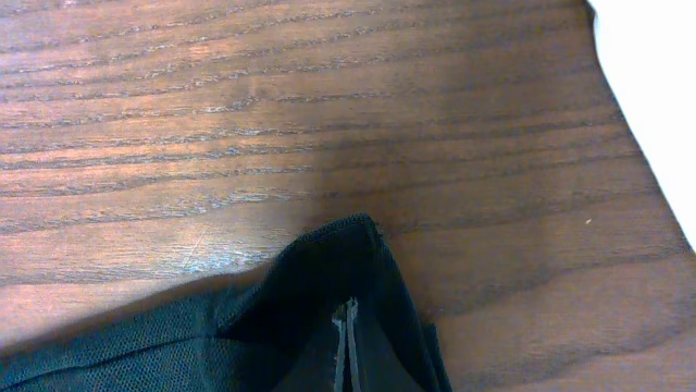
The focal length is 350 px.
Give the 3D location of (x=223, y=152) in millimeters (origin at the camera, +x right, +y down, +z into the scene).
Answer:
(-36, -12, 106)

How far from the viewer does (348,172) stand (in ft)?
0.342

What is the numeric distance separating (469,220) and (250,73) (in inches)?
3.07

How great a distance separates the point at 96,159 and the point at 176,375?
7.0 centimetres

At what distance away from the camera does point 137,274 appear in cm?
10.7

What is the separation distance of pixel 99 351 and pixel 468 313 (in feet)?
0.364

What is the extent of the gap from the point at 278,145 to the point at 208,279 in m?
0.045

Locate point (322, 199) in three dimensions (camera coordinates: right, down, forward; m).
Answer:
(-0.007, 0.002, 0.104)

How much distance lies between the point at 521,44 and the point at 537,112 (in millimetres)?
21

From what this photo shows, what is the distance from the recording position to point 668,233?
0.100m

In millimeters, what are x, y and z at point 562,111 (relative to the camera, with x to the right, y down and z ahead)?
(63, -24, 102)

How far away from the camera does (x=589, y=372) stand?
0.331 feet

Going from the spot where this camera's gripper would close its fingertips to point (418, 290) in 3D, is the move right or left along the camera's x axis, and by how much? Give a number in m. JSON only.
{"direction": "right", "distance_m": 0.022}

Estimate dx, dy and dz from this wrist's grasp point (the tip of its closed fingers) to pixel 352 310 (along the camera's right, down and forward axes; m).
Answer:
(0.002, -0.007, -0.011)

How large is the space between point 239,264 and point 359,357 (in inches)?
2.17

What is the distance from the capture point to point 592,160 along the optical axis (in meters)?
0.101

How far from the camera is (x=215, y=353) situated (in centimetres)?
10.4

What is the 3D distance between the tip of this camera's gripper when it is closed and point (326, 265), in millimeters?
17

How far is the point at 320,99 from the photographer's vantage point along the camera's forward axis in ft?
0.344

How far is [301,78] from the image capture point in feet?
0.344

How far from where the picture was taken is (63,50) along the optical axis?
108 mm
